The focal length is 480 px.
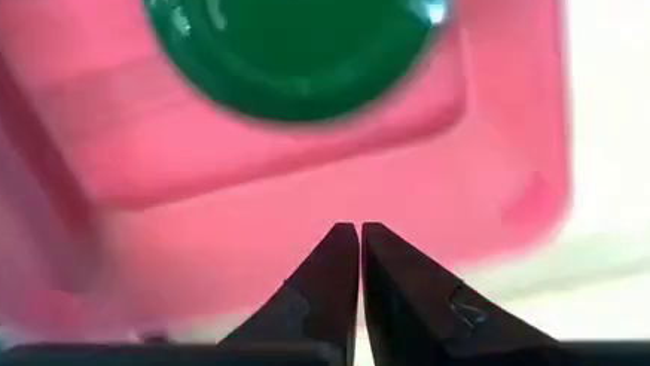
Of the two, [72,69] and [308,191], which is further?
[308,191]

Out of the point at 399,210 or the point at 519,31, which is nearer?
the point at 519,31

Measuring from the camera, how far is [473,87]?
0.190 metres

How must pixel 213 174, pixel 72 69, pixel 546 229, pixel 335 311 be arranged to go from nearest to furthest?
1. pixel 335 311
2. pixel 546 229
3. pixel 72 69
4. pixel 213 174

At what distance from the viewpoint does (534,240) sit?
144mm

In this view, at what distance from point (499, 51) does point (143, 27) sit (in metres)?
0.134

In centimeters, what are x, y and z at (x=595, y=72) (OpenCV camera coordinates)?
(10.7, -4.4, 19.0)

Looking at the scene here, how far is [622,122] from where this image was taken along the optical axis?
0.202m

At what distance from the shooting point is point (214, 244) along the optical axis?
8.90 inches

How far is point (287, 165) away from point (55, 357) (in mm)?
171

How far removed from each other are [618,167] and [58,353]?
232 millimetres

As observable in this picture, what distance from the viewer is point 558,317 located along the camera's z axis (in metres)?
0.260

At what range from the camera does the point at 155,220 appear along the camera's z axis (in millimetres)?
216

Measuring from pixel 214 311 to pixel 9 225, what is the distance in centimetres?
10.9

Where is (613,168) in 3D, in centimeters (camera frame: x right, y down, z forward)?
(12.7, -0.6, 21.3)

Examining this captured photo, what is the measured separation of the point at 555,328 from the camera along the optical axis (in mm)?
264

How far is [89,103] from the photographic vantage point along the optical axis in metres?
0.186

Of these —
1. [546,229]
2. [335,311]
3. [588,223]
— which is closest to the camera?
[335,311]

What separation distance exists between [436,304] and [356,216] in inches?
6.00

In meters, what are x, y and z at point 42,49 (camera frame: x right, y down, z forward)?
(-0.105, -0.049, 0.174)

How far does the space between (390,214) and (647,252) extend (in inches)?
5.15

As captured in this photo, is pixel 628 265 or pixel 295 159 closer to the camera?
pixel 295 159

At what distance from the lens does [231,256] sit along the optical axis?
0.230m
